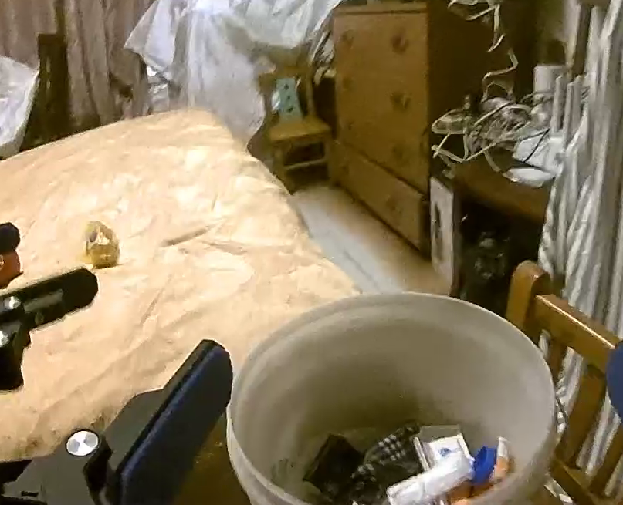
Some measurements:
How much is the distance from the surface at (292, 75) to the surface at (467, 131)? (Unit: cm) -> About 126.8 centimetres.
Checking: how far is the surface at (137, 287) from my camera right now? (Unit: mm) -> That's 546 millimetres.
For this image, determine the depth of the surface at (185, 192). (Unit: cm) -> It's 81.7 centimetres away.
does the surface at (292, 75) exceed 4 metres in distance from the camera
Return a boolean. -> false
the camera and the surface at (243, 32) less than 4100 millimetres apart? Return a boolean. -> true
